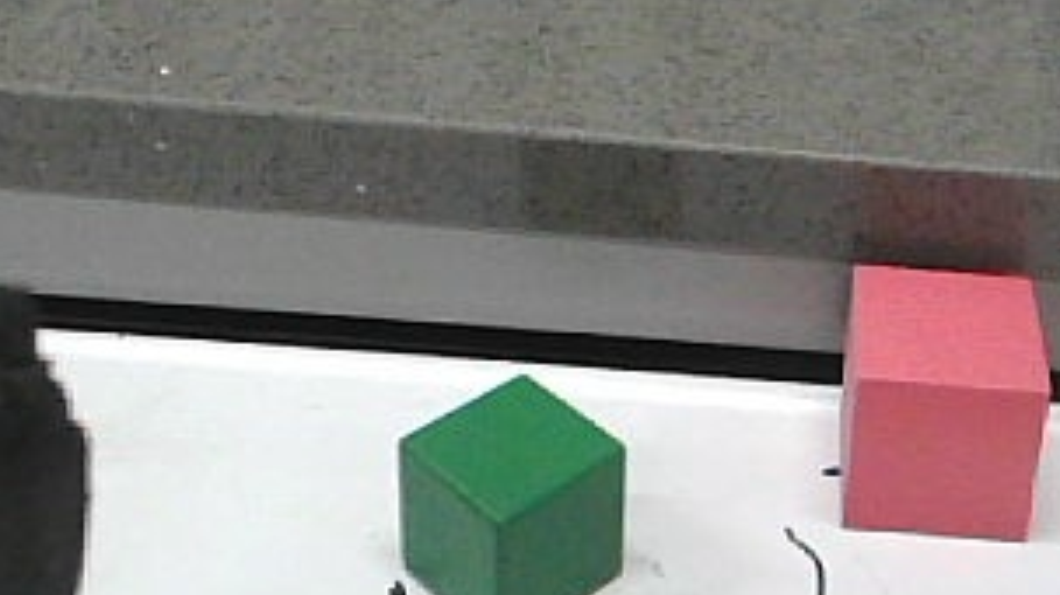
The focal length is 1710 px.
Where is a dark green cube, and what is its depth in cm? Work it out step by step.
Location: (512, 481)
Edge pixels: (411, 573), (612, 439)
Size in the image = sqrt((612 - 411)^2 + (573 - 439)^2) = 242 px
Actual size: about 7.2 cm
Depth = focal length * actual size / size in the image = 1710 * 7.2 / 242 = 50.9 cm
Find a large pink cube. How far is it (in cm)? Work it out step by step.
Location: (946, 376)
Edge pixels: (936, 534), (954, 275)
Size in the image = sqrt((954 - 936)^2 + (534 - 275)^2) = 260 px
Actual size: about 8.1 cm
Depth = focal length * actual size / size in the image = 1710 * 8.1 / 260 = 53.3 cm
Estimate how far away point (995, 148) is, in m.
0.57
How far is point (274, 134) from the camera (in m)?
0.57
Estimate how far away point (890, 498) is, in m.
0.54
